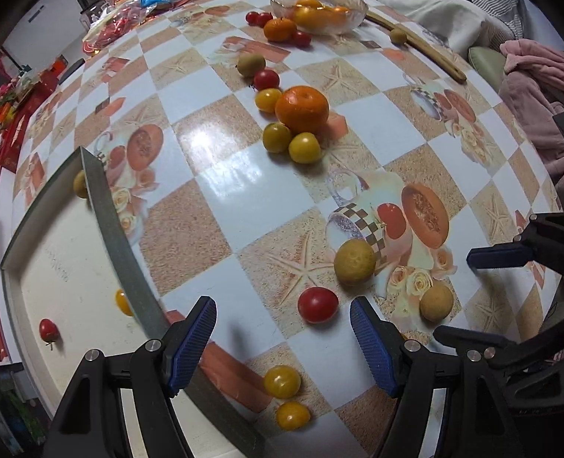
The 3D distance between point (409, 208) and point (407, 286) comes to 0.06 m.
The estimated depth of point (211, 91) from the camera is 0.18 m.
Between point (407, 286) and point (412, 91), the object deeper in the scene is point (412, 91).
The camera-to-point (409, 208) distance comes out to 0.15 m.
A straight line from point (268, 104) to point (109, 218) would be 0.15 m long.
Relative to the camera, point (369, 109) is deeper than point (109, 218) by 0.04 m.
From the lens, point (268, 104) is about 0.16 m away.
